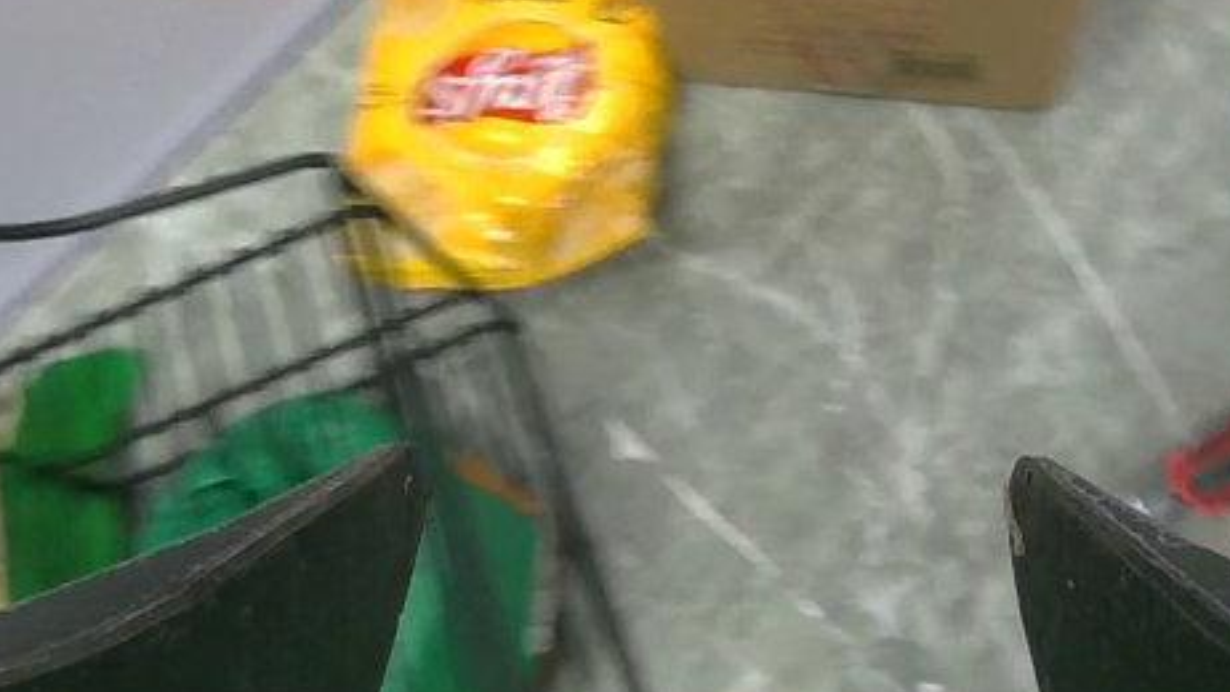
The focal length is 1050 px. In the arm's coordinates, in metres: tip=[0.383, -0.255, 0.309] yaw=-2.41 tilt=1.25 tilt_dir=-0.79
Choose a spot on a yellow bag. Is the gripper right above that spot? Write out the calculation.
Yellow bag: pixel (517, 86)
Spot straight below the gripper: (837, 657)
Gap right in the picture ≈ -0.145 m
Gap up in the picture ≈ 0.256 m
Picture right, in the arm's axes = (cos(yaw), sin(yaw)) = (cos(-2.41), sin(-2.41)) = (-0.744, -0.668)
Picture up, in the arm's axes = (-sin(yaw), cos(yaw)) = (0.668, -0.744)
Move = gap right · picture right + gap up · picture up = -0.145 · (-0.744, -0.668) + 0.256 · (0.668, -0.744) = (0.279, -0.094) m
Target = tip + move = (0.383, -0.255) + (0.279, -0.094) = (0.662, -0.349) m
Distance to move = √(0.279² + (-0.094)²) = 0.294 m
Lined up (within 0.02 m)? 0.294 ≥ 0.02, so no
